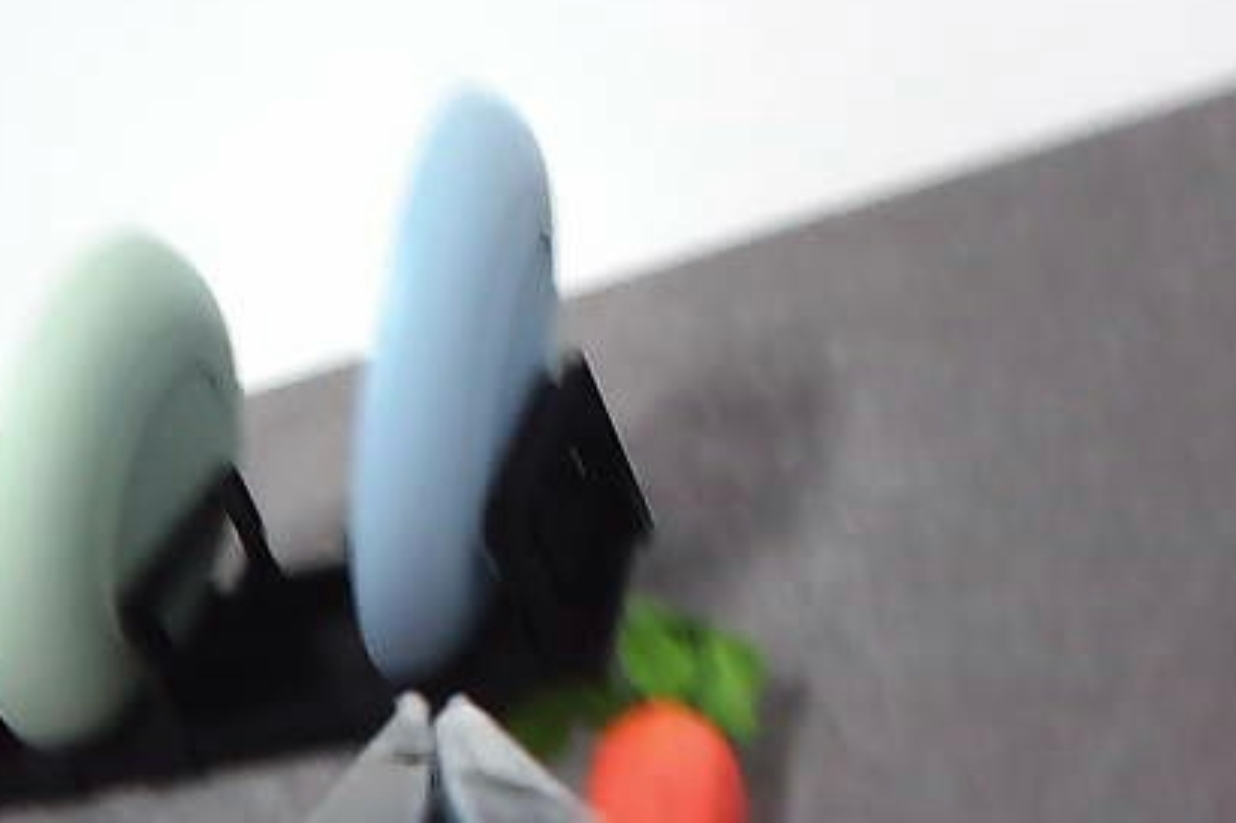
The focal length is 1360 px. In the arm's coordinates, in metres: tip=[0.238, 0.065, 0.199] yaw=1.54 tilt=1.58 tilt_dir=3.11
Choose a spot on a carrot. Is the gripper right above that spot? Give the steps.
Carrot: at (664, 779)
Spot straight below the gripper: below the image
Error right in the image ≈ 0.012 m
Error up in the image ≈ 0.188 m
Image right, in the arm's axes = (cos(yaw), sin(yaw)) = (cos(1.54), sin(1.54)) = (0.031, 1.000)
Image up, in the arm's axes = (-sin(yaw), cos(yaw)) = (-1.000, 0.031)
Move = error right × image right + error up × image up = 0.012 × (0.031, 1.000) + 0.188 × (-1.000, 0.031) = (-0.188, 0.018) m
Target = tip + move = (0.238, 0.065) + (-0.188, 0.018) = (0.050, 0.083) m
Distance to move = √((-0.188)² + 0.018²) = 0.189 m
Lined up (within 0.02 m)? 0.189 ≥ 0.02, so no
